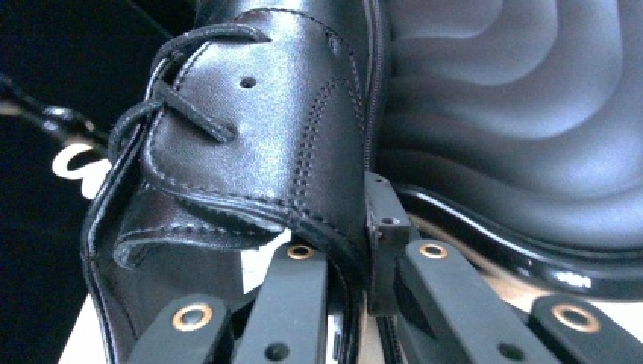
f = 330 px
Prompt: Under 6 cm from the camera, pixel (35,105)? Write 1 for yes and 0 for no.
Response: 0

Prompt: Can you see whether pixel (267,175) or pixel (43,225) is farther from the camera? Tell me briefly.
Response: pixel (43,225)

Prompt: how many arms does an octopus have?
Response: An octopus has eight arms.

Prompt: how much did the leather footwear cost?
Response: The photo can't tell us what it cost.

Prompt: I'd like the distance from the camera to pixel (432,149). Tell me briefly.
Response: Looks like 16 cm.

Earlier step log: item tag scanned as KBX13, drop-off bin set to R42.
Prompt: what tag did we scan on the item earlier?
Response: The item tag scanned earlier was KBX13.

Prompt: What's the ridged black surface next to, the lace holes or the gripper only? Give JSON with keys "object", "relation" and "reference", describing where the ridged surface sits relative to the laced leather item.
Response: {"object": "ridged black surface", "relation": "right of", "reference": "laced leather item"}

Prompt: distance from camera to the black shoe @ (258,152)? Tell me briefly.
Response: Close to 8 cm.

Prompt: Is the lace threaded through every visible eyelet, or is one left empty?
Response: one left empty

